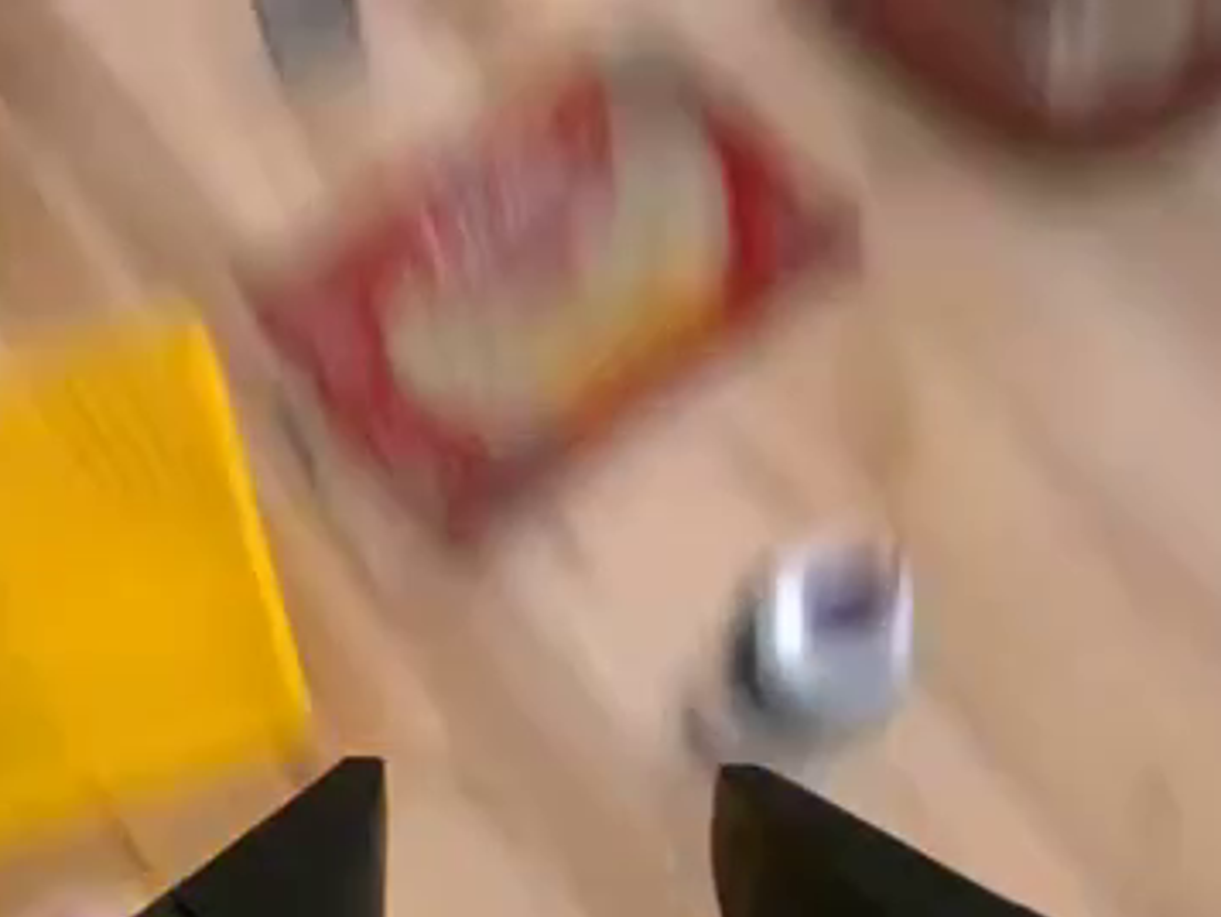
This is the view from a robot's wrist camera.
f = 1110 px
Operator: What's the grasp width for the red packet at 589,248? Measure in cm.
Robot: ~9.7 centimetres
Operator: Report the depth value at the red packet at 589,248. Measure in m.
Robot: ~0.327 metres
